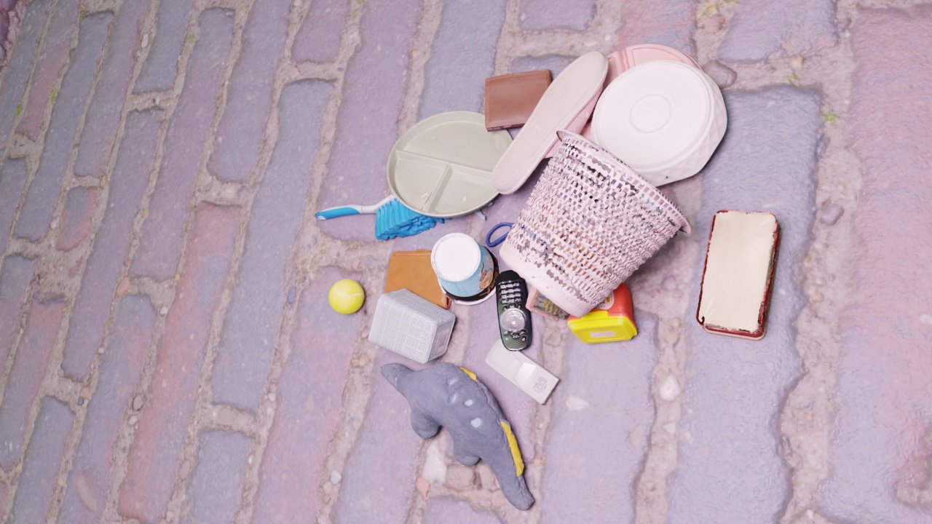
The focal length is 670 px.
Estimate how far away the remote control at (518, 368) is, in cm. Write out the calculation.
Edges: (490, 349), (552, 392)
Real span across the view ≈ 11.9 cm
Apparent span = sqrt((552 - 490)^2 + (392 - 349)^2) = 75 px
Distance = focal length * real span / apparent span = 670 * 11.9 / 75 = 106.3 cm
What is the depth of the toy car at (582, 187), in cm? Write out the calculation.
Edges: (583, 164), (583, 201)
Real span across the view ≈ 5.9 cm
Apparent span = 201 - 164 = 37 px
Distance = focal length * real span / apparent span = 670 * 5.9 / 37 = 106.8 cm
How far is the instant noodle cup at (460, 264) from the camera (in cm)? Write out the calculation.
Edges: (464, 233), (464, 305)
Real span across the view ≈ 11.6 cm
Apparent span = 305 - 233 = 72 px
Distance = focal length * real span / apparent span = 670 * 11.6 / 72 = 107.9 cm
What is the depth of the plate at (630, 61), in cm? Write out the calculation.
Edges: (582, 134), (698, 63)
Real span across the view ≈ 21.8 cm
Apparent span = sqrt((698 - 582)^2 + (134 - 63)^2) = 136 px
Distance = focal length * real span / apparent span = 670 * 21.8 / 136 = 107.4 cm
